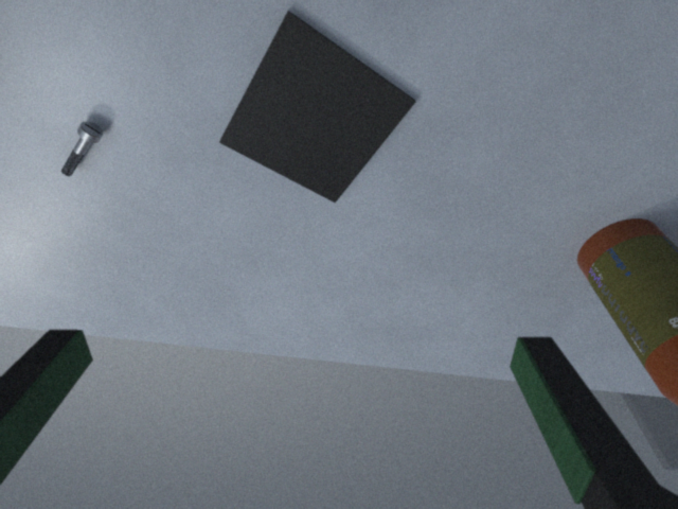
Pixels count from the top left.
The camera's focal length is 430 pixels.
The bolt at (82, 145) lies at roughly 194 mm from the camera.
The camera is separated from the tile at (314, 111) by 192 mm.
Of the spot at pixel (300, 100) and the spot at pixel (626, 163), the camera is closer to the spot at pixel (300, 100).
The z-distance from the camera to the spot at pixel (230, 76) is 183 mm.
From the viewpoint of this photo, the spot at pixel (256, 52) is 177 mm away.
